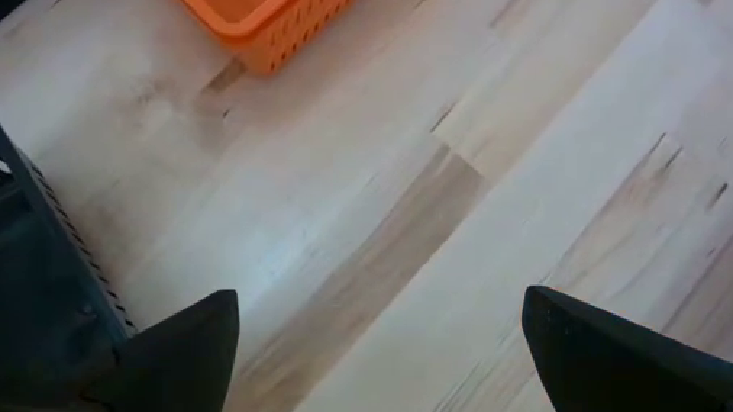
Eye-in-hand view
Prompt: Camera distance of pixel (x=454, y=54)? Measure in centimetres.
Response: 23.6

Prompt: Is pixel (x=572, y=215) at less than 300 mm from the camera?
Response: Yes

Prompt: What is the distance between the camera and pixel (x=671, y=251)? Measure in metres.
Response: 0.224

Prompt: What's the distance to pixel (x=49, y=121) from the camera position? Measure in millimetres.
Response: 208

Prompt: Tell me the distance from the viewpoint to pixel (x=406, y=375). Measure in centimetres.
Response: 20.0

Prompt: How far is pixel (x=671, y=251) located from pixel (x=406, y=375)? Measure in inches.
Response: 5.4

